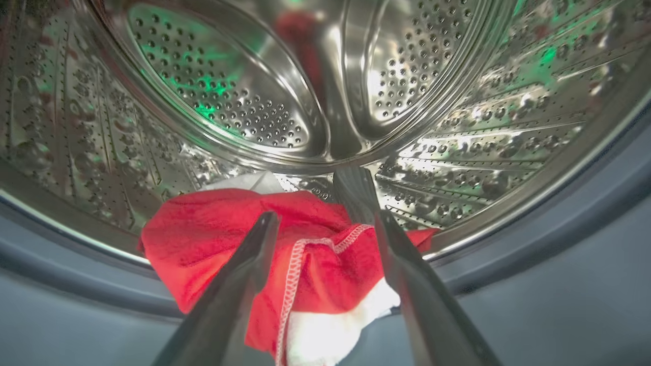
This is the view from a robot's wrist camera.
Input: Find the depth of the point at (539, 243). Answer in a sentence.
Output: The range from the camera to the point at (539, 243) is 0.138 metres.
